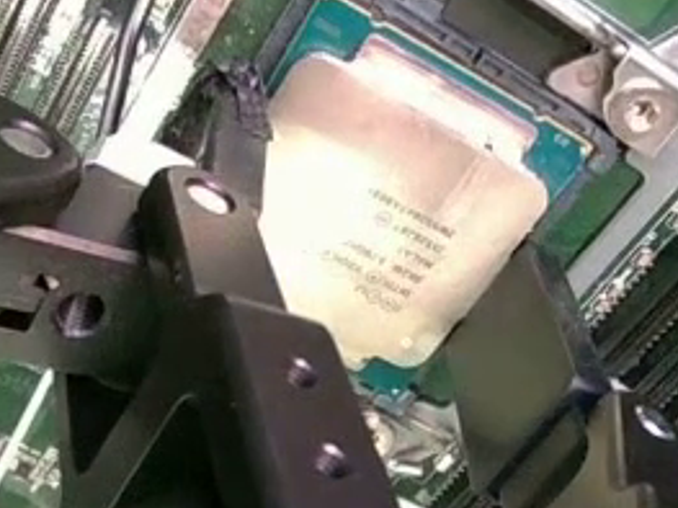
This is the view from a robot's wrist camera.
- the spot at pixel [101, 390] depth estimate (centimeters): 11.3
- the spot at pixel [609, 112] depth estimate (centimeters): 14.6
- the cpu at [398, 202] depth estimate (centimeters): 15.0
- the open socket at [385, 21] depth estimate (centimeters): 14.1
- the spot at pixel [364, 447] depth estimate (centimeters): 8.4
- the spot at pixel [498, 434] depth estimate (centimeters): 14.0
